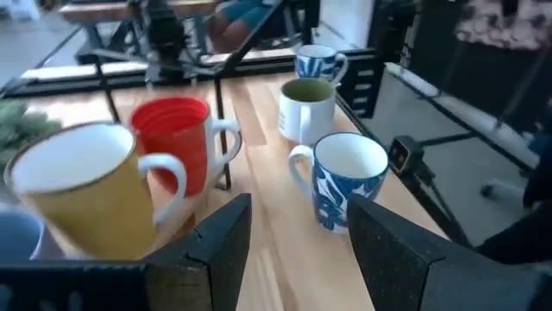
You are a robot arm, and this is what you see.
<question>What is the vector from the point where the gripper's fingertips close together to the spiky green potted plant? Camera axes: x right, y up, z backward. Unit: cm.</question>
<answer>(-33.3, 6.0, -24.4)</answer>
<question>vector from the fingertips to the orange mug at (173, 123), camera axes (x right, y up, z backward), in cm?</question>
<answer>(-13.7, 6.0, -23.0)</answer>
